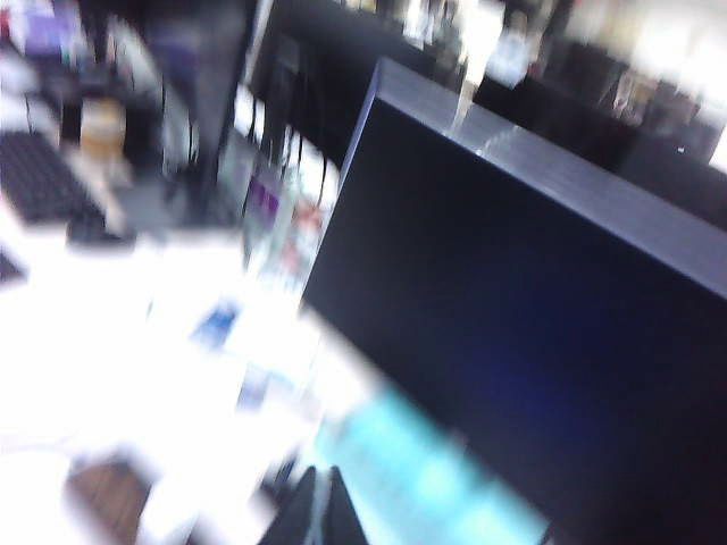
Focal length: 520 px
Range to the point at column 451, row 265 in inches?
19.6
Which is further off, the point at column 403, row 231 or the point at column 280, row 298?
point at column 280, row 298
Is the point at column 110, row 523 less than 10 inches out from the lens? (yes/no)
No
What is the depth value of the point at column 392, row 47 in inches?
40.1
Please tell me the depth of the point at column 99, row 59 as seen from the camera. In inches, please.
52.5
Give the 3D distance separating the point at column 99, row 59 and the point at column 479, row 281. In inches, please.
50.9
